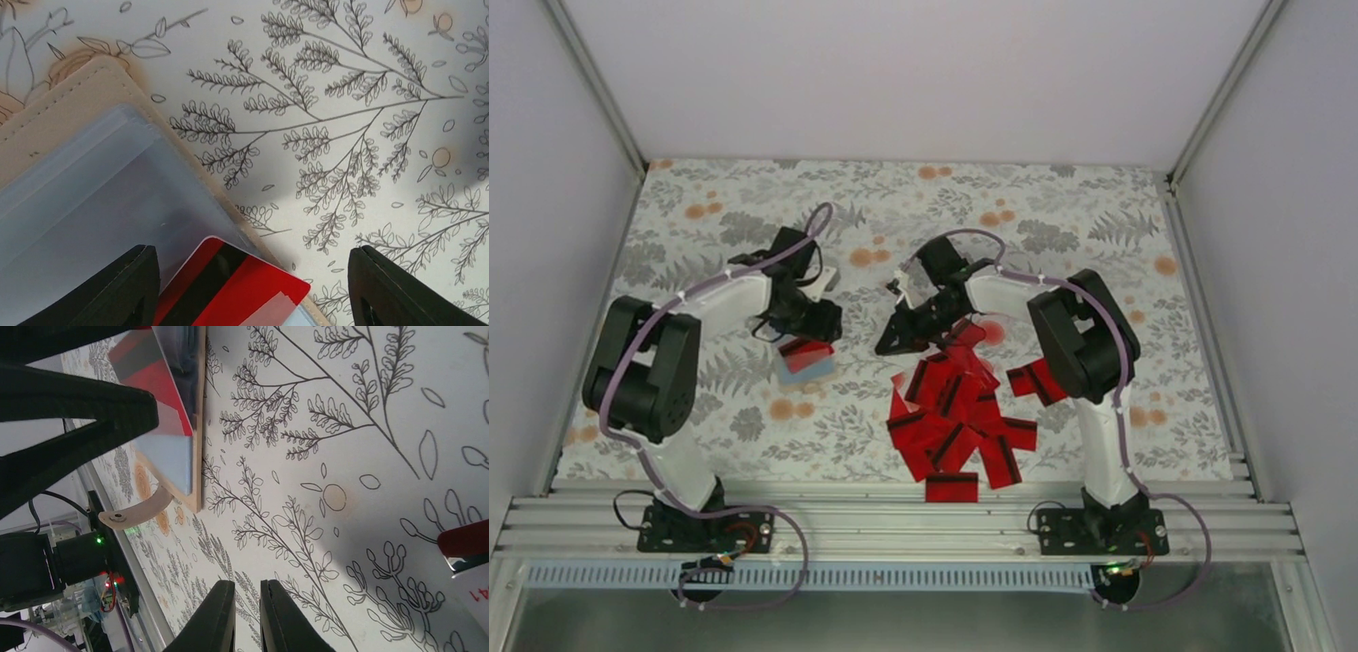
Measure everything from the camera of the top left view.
To center on the flat tan-beige card holder located at (x=44, y=140), the arm must translate left.
